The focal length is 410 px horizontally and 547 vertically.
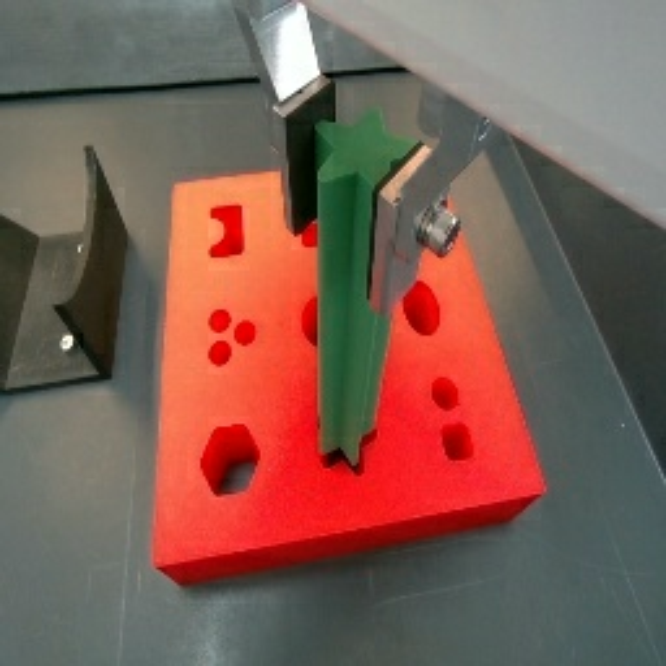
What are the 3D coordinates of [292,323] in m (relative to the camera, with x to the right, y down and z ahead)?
(-0.023, -0.005, 0.282)

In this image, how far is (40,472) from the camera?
11.16 inches

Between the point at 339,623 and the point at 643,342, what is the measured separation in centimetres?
27.7

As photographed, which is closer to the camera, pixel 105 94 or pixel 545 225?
pixel 545 225

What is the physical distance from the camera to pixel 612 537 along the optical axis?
0.907 feet

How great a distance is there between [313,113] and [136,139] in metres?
0.373

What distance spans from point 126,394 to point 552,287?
0.369m

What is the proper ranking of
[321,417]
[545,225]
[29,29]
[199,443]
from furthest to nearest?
[29,29], [545,225], [199,443], [321,417]

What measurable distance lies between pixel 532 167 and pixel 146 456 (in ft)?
1.376

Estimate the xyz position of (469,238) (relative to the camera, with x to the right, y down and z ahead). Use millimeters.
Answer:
(138, -68, 387)

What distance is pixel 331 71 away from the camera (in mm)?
484

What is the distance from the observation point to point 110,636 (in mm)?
244

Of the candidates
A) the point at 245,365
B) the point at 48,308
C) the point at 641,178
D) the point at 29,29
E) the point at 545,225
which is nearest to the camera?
the point at 641,178

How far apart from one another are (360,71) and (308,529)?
0.420 m

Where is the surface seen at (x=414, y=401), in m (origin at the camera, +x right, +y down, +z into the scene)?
(0.057, 0.033, 0.260)

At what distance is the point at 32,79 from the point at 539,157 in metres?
0.562

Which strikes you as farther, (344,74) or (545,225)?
(344,74)

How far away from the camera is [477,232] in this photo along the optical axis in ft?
1.280

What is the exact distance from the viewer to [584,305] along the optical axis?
0.358 metres

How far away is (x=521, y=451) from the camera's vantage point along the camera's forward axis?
248 millimetres

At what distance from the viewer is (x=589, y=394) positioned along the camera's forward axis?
321 mm

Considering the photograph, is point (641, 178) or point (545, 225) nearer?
point (641, 178)

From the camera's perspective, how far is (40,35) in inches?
17.57
